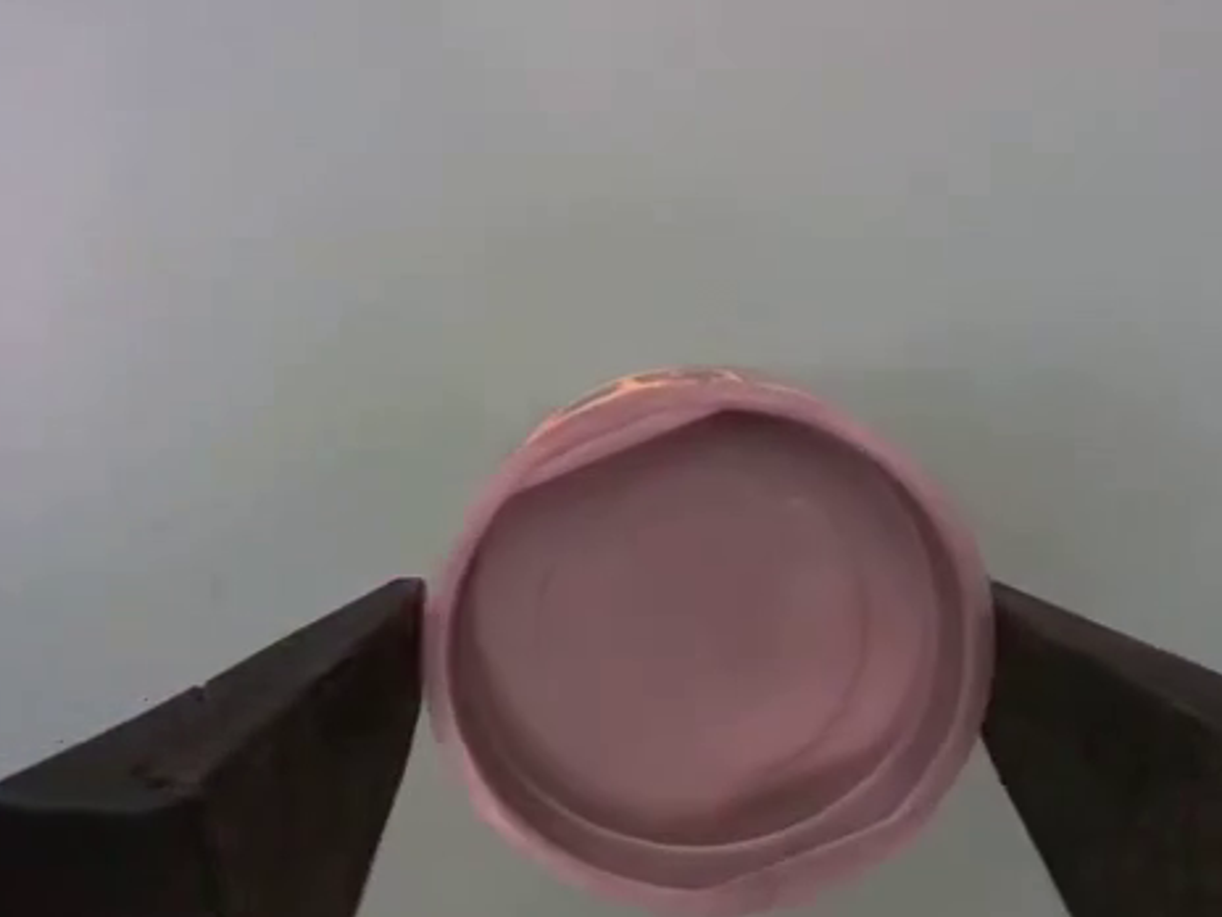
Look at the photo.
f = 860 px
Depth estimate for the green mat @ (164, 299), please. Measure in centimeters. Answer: about 11.9 centimeters
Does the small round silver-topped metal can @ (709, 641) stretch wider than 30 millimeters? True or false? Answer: true
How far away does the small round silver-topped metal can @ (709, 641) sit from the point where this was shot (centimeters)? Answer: about 11.5 centimeters
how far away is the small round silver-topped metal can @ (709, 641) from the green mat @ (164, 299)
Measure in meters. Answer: about 0.090 meters
